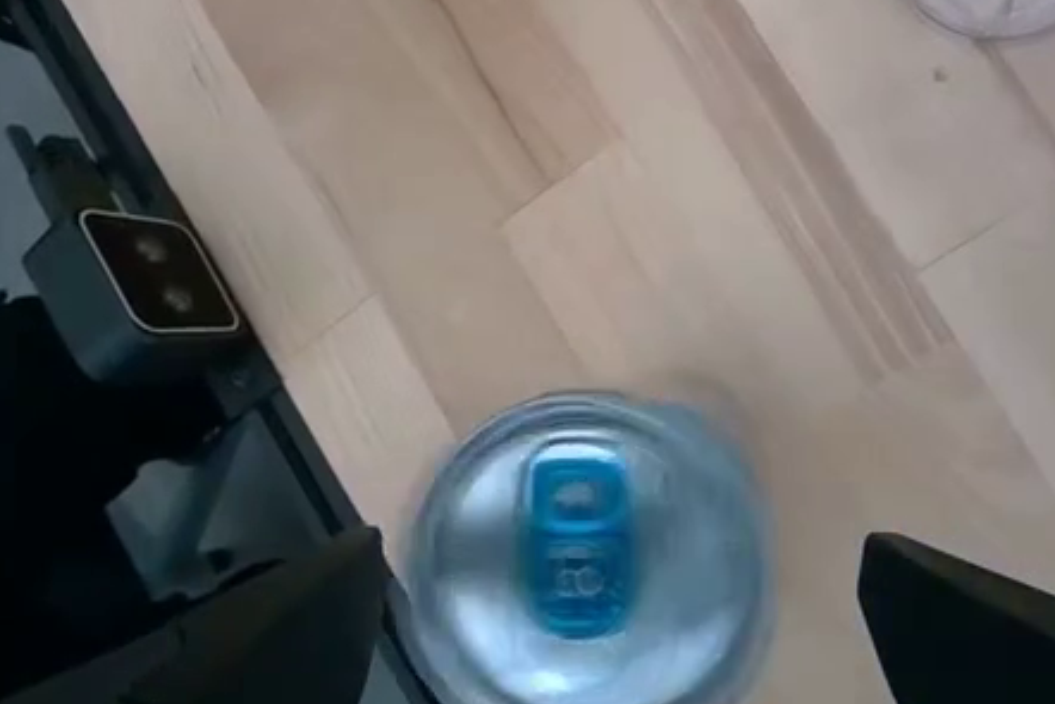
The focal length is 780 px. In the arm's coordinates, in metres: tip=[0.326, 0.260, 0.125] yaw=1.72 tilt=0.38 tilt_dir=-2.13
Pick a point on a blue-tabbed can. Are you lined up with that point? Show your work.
Blue-tabbed can: at (585, 571)
Where the gripper would land: (644, 528)
Gap right in the picture ≈ -0.008 m
Gap up in the picture ≈ -0.008 m
Picture right, in the arm's axes = (cos(yaw), sin(yaw)) = (cos(1.72), sin(1.72)) = (-0.149, 0.989)
Picture up, in the arm's axes = (-sin(yaw), cos(yaw)) = (-0.989, -0.149)
Move = gap right × picture right + gap up × picture up = -0.008 × (-0.149, 0.989) + (-0.008) × (-0.989, -0.149) = (0.009, -0.007) m
Goal = tip + move = (0.326, 0.260) + (0.009, -0.007) = (0.335, 0.253) m
Length of the move = √(0.009² + (-0.007)²) = 0.011 m
Lined up (within 0.02 m)? 0.011 < 0.02, so yes
